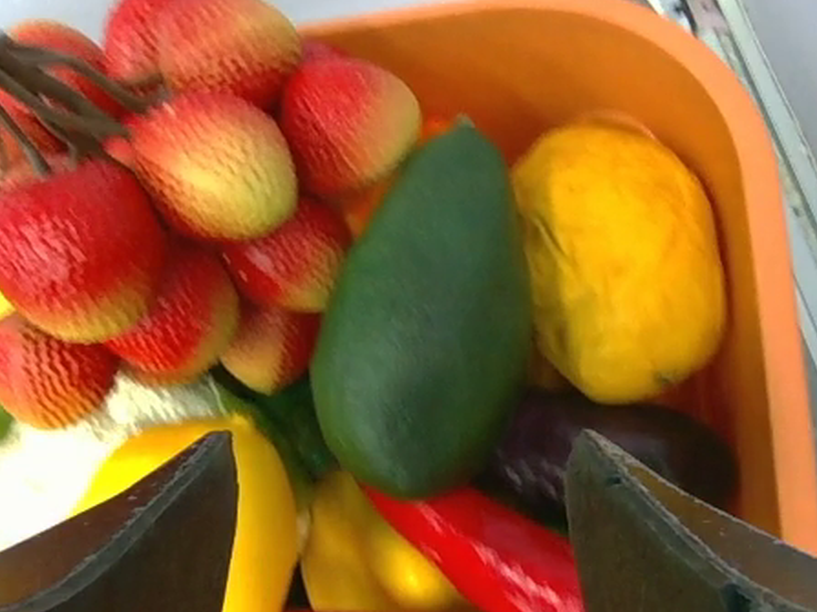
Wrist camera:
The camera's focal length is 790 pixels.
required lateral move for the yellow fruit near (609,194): right
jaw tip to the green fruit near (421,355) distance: 4 cm
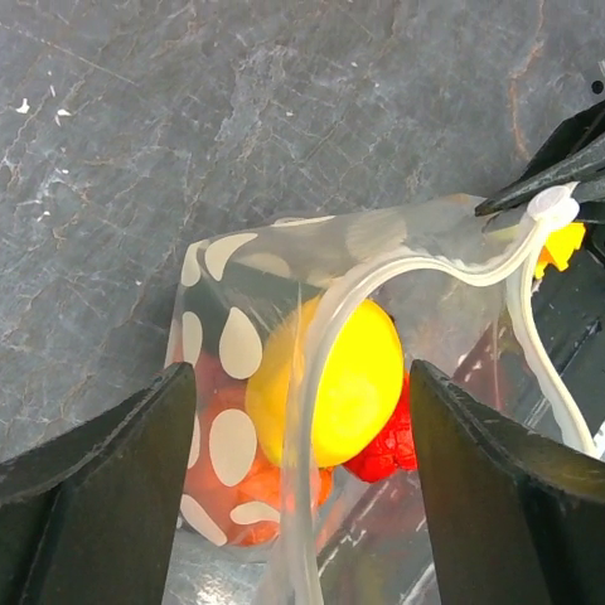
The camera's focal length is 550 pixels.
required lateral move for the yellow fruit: right
